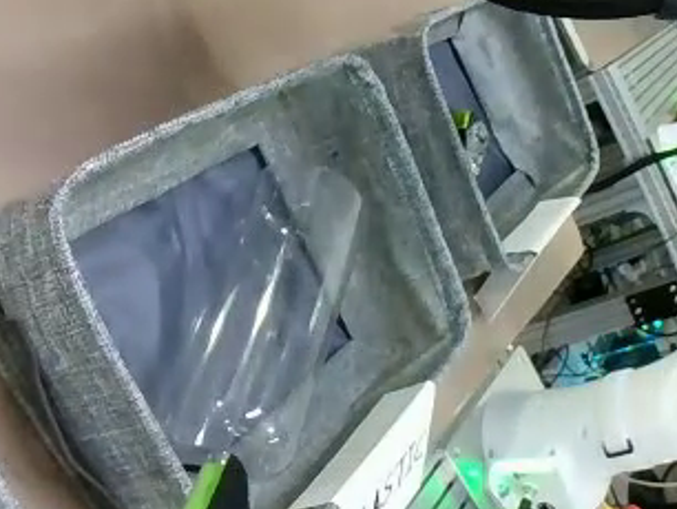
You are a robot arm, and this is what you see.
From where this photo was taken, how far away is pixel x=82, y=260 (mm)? about 455 mm
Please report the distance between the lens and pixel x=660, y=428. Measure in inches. about 30.9 in
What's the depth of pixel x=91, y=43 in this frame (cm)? about 51.3 cm
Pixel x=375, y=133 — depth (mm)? about 549 mm
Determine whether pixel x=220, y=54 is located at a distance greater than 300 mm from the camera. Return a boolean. true
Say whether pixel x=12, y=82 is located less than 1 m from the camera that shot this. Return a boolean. true
